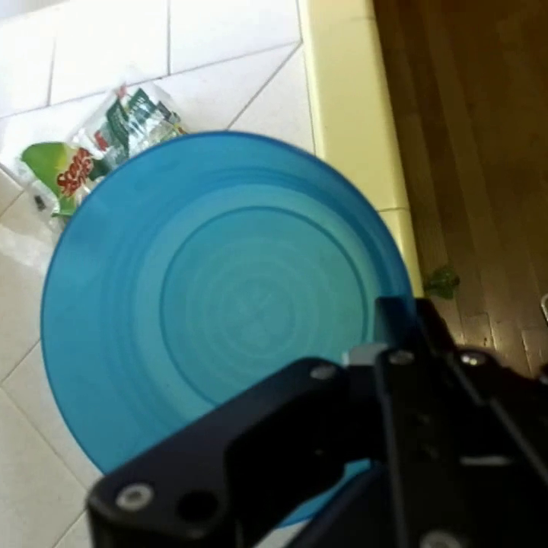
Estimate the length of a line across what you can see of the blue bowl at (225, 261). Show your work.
Actual size ≈ 10.7 cm
Opposite edges: (43, 351), (363, 197)
Size in the image = √((363 - 43)² + (351 - 197)²) = 355 px
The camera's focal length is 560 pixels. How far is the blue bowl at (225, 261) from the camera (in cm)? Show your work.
Depth = focal length · actual size / size in the image = 560 · 10.7 / 355 = 16.9 cm
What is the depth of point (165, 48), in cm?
45.3
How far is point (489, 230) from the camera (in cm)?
127.5
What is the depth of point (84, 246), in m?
0.172
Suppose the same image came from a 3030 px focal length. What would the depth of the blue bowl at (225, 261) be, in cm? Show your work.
Depth = focal length · actual size / size in the image = 3030 · 10.7 / 355 = 91.3 cm
